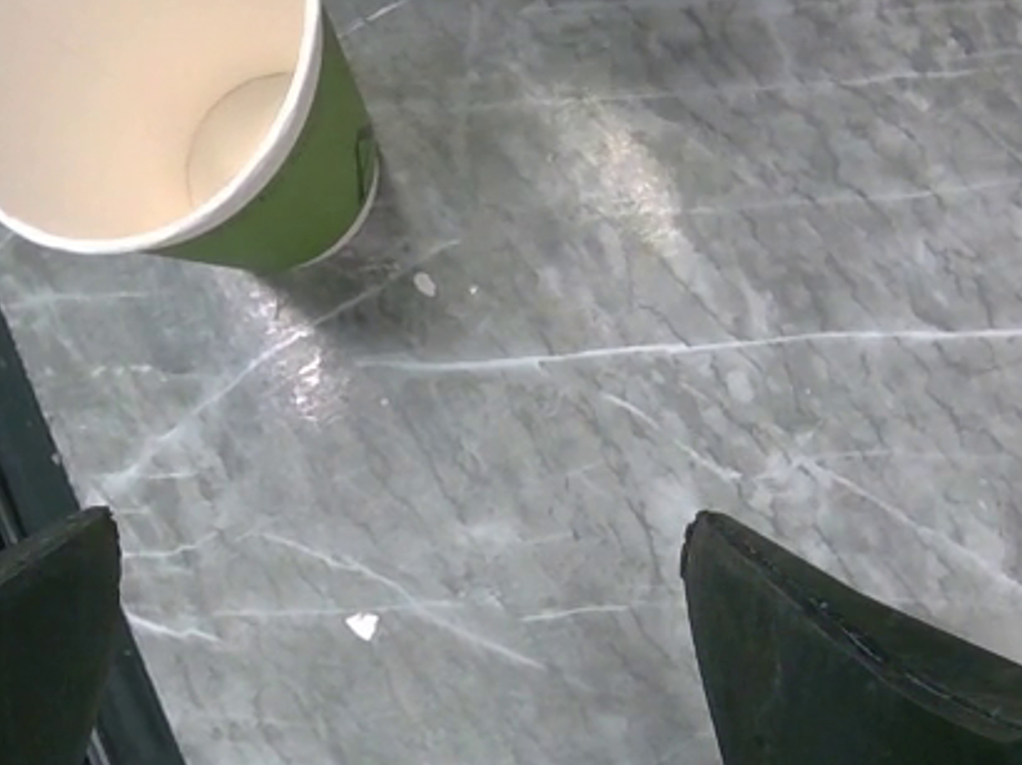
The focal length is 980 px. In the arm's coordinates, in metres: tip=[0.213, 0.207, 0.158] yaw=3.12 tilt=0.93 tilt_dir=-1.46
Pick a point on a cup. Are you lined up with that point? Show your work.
Cup: at (145, 90)
Where the gripper would land if it went straight down: (515, 494)
Error right in the image ~ -0.100 m
Error up in the image ~ 0.116 m
Image right, in the arm's axes = (cos(yaw), sin(yaw)) = (cos(3.12), sin(3.12)) = (-1.000, 0.022)
Image up, in the arm's axes = (-sin(yaw), cos(yaw)) = (-0.022, -1.000)
Move = error right * image right + error up * image up = -0.100 * (-1.000, 0.022) + 0.116 * (-0.022, -1.000) = (0.097, -0.118) m
Target = tip + move = (0.213, 0.207) + (0.097, -0.118) = (0.310, 0.089) m
Distance to move = sqrt(0.097**2 + (-0.118)**2) = 0.153 m
Lined up (within 0.02 m)? 0.153 >= 0.02, so no
